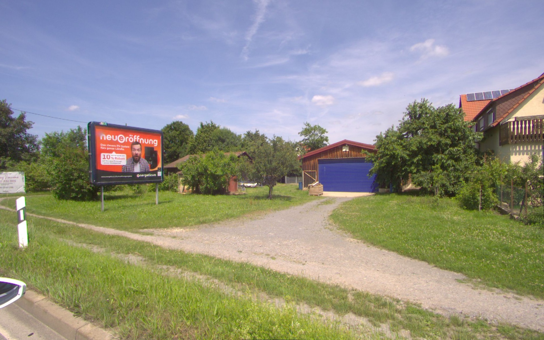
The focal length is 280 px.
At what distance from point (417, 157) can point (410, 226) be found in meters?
15.0

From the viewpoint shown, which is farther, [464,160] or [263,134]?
[263,134]

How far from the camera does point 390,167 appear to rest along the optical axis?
21087mm

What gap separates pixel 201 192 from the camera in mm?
24520

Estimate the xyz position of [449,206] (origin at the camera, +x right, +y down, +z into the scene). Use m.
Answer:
(8.40, 1.40, 13.18)

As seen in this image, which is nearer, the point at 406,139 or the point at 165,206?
the point at 165,206

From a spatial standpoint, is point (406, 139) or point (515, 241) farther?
point (406, 139)

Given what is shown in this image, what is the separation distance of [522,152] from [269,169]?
46.0ft

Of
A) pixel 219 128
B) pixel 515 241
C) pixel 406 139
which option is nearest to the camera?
pixel 515 241

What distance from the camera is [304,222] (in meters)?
11.3

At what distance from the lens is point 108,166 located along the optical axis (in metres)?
13.3

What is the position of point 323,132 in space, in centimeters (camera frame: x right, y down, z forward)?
(1104, -883, 6023)

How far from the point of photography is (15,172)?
2436 centimetres

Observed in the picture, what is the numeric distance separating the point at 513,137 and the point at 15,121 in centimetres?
4210

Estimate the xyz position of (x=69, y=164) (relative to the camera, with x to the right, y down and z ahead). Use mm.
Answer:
(-12195, -618, 16714)

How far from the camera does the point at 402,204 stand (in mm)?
15005

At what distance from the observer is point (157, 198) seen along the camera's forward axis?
19.7 metres

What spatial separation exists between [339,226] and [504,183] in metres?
10.5

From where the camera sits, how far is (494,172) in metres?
13.6

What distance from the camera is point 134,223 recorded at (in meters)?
10.3

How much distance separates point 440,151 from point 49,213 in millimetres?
25707

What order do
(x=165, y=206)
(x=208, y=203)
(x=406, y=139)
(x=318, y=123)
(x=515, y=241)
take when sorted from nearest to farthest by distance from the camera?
1. (x=515, y=241)
2. (x=165, y=206)
3. (x=208, y=203)
4. (x=406, y=139)
5. (x=318, y=123)

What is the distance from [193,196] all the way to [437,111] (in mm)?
18265
